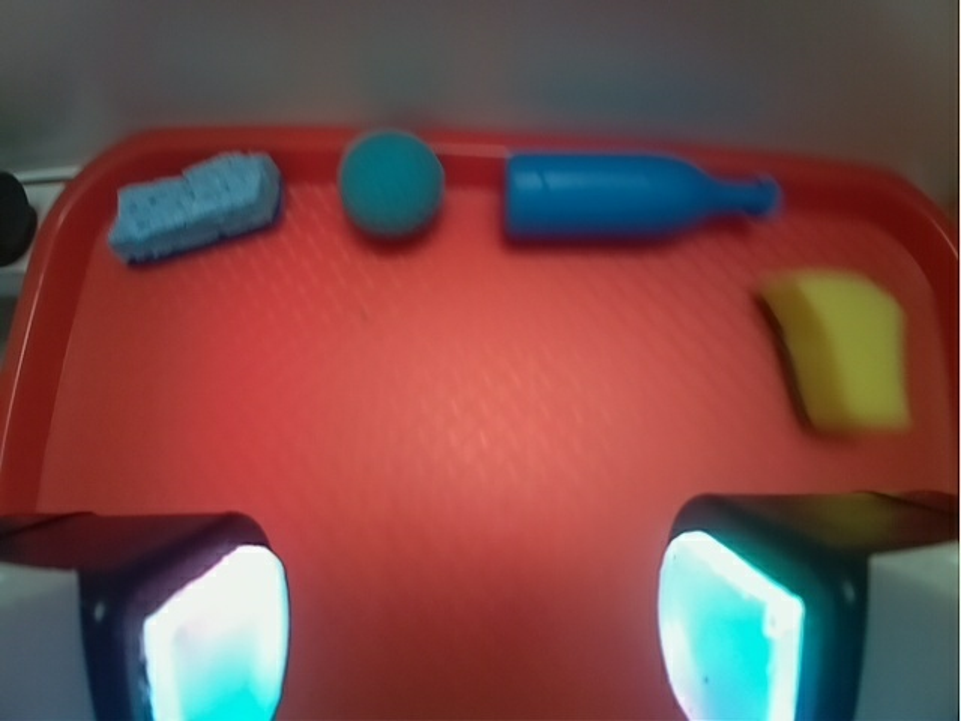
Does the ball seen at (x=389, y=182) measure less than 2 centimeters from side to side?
No

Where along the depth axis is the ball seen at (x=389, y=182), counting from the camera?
I'd say 19.4 centimeters.

